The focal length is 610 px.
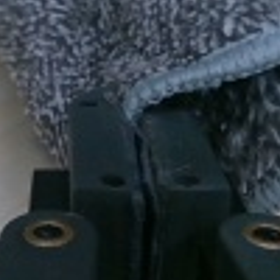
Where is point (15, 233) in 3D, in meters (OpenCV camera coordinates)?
(-0.015, 0.011, 0.073)

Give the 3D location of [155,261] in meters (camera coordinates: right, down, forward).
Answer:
(0.002, 0.016, 0.083)

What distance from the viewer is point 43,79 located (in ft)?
0.341

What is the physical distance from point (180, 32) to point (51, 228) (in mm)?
42

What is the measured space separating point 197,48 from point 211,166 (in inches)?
0.90

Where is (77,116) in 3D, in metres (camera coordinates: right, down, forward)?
(-0.010, -0.004, 0.094)

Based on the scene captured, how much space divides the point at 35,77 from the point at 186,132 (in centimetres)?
3.0

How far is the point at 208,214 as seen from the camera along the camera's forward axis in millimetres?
81

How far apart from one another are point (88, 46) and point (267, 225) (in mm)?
48

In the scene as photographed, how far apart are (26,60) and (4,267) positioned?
50mm

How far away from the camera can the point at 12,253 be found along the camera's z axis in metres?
0.069

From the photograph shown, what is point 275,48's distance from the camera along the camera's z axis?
0.314ft

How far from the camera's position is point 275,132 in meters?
0.097

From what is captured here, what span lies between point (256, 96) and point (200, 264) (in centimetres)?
3.1

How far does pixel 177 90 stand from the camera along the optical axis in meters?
0.097

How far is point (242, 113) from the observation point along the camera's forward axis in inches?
3.89

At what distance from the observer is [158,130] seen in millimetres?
92

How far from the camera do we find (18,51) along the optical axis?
0.109 m
